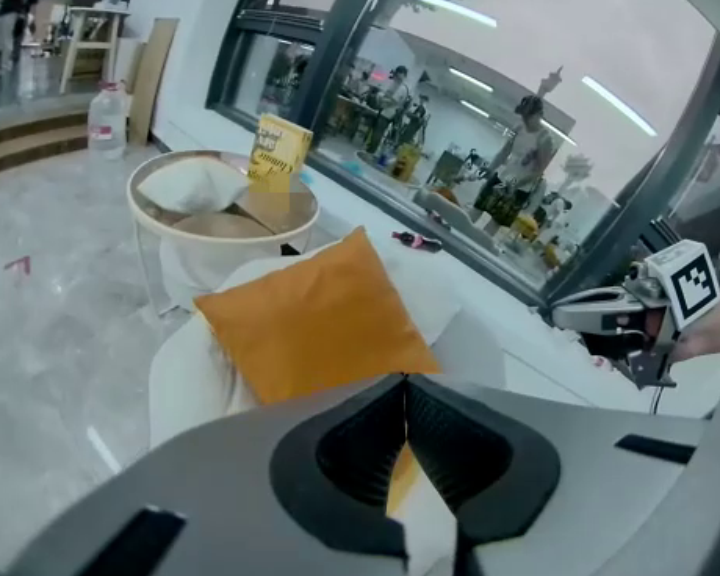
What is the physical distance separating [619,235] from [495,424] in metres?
1.213

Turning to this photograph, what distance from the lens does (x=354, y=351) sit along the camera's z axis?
458 millimetres

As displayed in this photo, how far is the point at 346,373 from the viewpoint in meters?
0.447

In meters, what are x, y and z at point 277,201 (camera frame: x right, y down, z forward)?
(-0.255, -0.258, 0.683)

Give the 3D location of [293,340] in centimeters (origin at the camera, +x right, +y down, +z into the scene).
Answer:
(-11.8, 9.3, 42.0)

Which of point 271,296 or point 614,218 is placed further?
point 614,218

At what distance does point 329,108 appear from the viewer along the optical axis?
1.135 m

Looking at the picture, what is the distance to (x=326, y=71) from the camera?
0.923m

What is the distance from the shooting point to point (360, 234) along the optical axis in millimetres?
552

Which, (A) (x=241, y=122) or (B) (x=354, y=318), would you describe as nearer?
(B) (x=354, y=318)

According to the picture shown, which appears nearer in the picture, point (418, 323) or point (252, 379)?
point (252, 379)

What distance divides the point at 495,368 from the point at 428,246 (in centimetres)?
56.7

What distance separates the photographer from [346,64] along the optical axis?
3.151ft

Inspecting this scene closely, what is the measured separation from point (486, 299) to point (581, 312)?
760 millimetres

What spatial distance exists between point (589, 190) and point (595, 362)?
0.881m

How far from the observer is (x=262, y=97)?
130.6 cm

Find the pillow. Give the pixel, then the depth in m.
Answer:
(313,323), 0.433 m

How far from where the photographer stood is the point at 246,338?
40.7 centimetres
